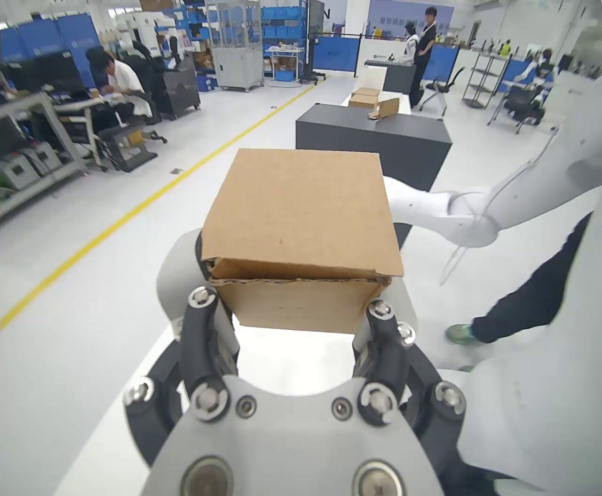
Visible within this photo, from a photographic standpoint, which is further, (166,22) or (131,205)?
(166,22)

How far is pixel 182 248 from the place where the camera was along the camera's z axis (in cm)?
9.8

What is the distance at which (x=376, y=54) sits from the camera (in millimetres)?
5558

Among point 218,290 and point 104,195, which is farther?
point 104,195

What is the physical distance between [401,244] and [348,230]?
1510 mm

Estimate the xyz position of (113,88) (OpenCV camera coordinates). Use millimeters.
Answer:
(-2216, -2001, 2556)

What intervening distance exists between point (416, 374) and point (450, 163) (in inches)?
146.24

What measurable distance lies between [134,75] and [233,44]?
3620 mm

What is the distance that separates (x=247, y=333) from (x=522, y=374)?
0.546 m

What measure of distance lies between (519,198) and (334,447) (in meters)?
0.517

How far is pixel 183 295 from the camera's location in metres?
0.089

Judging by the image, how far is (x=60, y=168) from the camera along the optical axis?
2.263m

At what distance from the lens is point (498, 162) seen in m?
2.968

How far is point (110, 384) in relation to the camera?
1.066 meters

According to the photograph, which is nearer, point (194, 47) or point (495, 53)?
point (495, 53)

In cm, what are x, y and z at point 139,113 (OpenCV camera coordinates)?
(-198.0, -176.1, 275.4)

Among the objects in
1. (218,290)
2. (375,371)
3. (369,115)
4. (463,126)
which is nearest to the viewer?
(375,371)

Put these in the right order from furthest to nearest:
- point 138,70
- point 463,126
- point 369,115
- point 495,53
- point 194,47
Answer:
point 194,47
point 495,53
point 463,126
point 138,70
point 369,115

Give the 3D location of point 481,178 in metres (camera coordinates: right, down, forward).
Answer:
(2.316, -0.896, 2.646)

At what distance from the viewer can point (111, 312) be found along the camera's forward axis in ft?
4.386

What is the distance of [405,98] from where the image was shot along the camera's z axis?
79.95 inches

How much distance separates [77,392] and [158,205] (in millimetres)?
1582

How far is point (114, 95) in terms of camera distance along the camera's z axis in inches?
90.81
